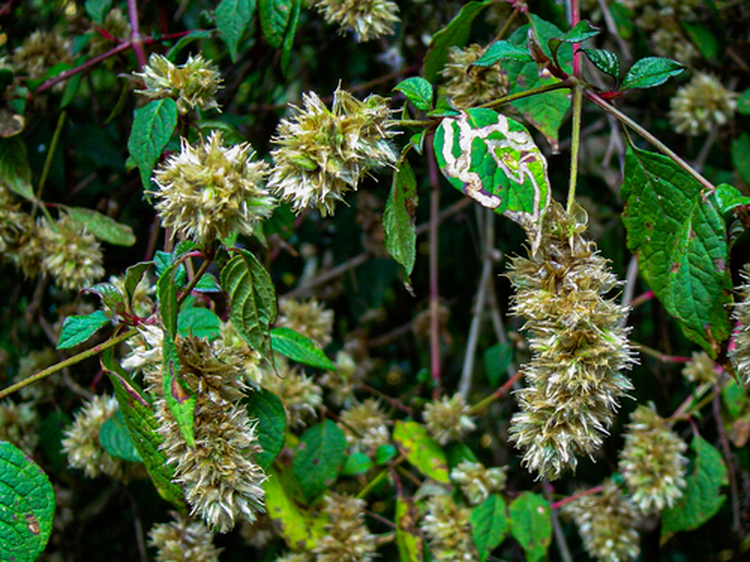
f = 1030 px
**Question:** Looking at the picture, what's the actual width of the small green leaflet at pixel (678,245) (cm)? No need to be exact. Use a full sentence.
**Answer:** The breadth of the small green leaflet at pixel (678,245) is about 2 cm.

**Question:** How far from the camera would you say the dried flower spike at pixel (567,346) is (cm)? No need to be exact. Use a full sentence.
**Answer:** Seen from the camera, the dried flower spike at pixel (567,346) lies at a depth of 23 cm.

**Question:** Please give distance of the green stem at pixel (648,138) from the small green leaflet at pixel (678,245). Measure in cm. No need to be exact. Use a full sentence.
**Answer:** From the green stem at pixel (648,138) to the small green leaflet at pixel (678,245) it is 3 cm.

